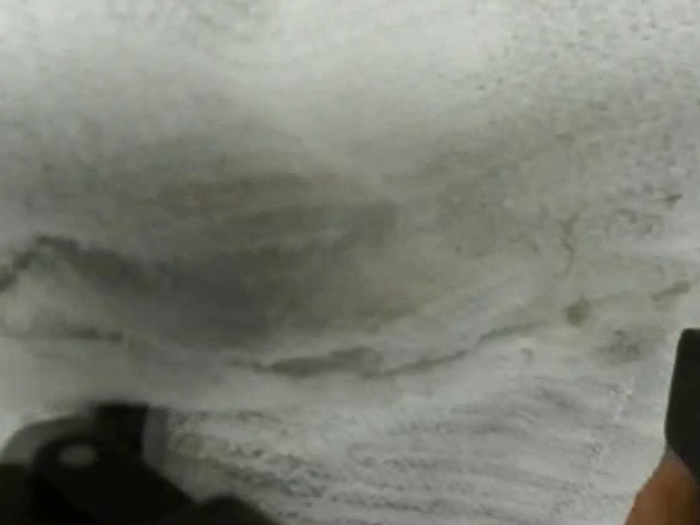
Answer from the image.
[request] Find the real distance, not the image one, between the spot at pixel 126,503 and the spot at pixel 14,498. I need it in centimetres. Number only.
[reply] 1.6
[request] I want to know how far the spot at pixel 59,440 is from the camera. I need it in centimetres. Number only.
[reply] 11.3
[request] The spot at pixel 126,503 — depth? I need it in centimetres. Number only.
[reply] 10.1
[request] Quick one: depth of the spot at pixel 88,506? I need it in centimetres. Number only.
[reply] 10.0
